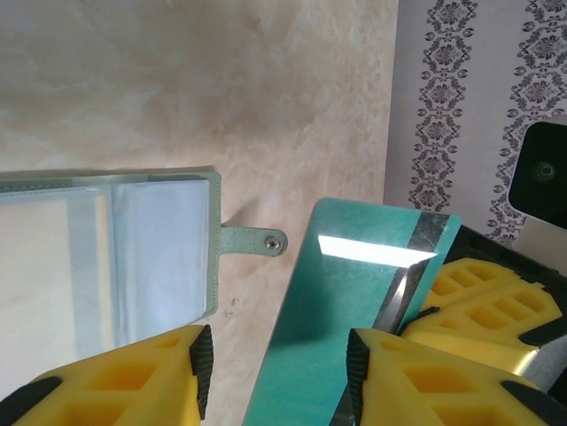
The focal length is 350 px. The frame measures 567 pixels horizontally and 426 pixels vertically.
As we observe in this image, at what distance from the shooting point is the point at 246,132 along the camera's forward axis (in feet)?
0.879

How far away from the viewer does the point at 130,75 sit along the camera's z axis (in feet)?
0.589

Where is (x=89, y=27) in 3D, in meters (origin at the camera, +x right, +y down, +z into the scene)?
(-0.086, -0.086, 0.159)

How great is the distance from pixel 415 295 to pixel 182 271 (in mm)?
158

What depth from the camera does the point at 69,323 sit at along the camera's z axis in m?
0.165

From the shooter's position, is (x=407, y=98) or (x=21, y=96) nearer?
(x=21, y=96)

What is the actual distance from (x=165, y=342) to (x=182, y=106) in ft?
0.543

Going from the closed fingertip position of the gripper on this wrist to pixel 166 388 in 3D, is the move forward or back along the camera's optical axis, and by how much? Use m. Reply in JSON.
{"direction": "back", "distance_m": 0.033}

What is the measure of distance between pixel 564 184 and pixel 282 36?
0.753 feet

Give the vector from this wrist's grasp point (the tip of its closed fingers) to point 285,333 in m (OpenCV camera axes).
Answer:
(0.002, 0.003, 0.016)

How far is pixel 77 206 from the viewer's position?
0.533ft

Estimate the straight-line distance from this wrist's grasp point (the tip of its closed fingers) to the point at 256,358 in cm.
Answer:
26.0

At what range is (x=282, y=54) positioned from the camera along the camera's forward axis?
292 mm

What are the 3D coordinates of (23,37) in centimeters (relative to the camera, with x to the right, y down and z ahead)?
(-10.1, -7.1, 13.8)

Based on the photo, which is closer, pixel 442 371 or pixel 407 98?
pixel 442 371

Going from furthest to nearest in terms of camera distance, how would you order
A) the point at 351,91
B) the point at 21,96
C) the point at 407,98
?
1. the point at 407,98
2. the point at 351,91
3. the point at 21,96

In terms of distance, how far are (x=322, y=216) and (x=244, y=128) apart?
0.180 meters

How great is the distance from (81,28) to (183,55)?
6.1 cm

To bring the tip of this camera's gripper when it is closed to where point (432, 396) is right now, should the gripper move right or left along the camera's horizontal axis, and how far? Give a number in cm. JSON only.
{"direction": "right", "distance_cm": 2.6}

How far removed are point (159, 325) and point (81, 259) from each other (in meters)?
0.071

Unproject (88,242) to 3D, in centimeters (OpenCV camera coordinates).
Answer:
(-9.2, 1.3, 16.8)

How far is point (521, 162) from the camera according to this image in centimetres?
15.8

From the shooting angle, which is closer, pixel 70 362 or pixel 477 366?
pixel 477 366

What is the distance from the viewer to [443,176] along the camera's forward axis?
0.602 meters

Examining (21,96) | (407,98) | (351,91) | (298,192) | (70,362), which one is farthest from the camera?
(407,98)

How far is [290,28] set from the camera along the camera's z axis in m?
0.296

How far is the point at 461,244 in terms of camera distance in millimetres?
173
